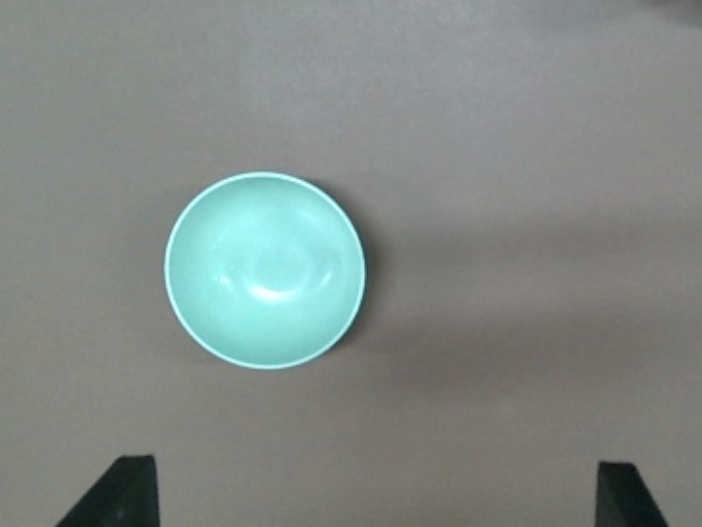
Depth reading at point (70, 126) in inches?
22.4

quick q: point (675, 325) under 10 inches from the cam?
No.

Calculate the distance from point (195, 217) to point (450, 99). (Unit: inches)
7.8

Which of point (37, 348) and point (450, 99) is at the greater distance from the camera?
point (37, 348)

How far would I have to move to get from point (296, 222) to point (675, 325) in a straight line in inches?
11.5

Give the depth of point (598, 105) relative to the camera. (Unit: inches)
20.2

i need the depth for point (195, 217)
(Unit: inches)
21.1

